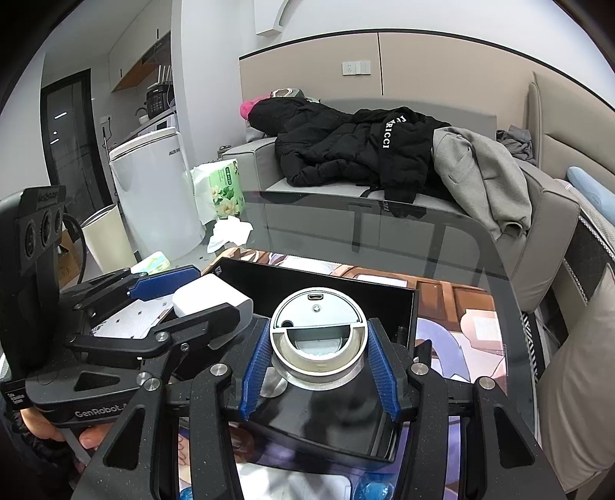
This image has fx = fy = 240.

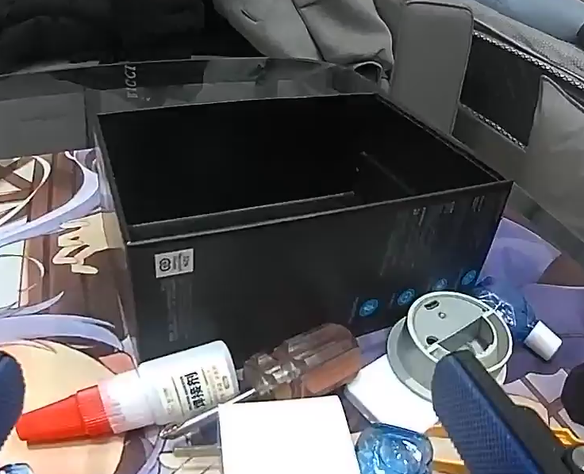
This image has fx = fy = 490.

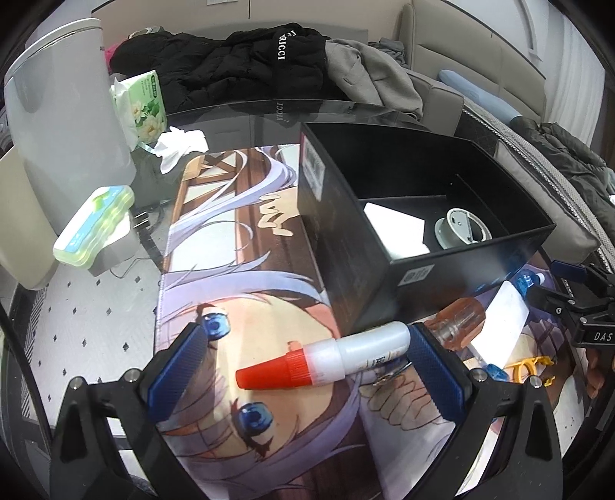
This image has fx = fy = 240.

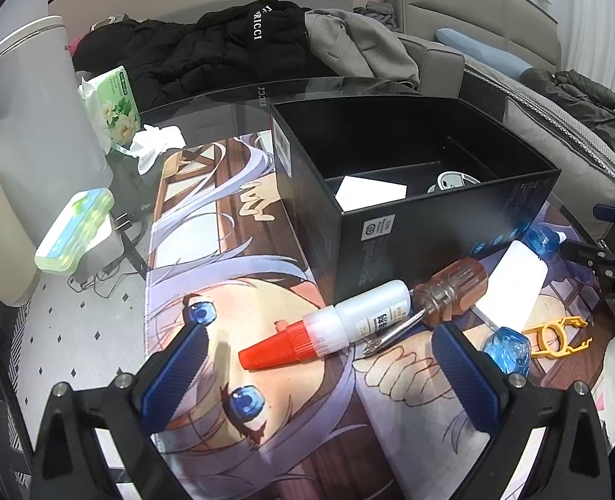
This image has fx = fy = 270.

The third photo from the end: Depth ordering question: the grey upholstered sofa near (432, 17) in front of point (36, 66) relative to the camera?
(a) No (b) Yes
a
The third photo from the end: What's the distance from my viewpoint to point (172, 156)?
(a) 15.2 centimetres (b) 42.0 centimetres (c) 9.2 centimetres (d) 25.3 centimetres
d
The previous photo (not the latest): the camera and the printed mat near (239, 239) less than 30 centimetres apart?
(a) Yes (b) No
a
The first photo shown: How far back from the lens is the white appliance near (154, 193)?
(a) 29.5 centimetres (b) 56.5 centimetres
a
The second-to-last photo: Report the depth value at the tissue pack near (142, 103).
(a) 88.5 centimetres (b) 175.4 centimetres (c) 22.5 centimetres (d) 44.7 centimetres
c
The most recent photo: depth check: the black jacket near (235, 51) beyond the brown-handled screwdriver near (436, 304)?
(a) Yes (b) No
a
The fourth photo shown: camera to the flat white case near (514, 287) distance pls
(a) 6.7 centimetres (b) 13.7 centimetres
b
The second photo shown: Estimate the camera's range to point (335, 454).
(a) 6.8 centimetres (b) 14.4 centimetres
b
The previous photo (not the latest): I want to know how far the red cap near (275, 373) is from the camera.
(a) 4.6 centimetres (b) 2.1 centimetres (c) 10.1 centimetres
c
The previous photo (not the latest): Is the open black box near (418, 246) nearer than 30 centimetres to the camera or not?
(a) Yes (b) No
a
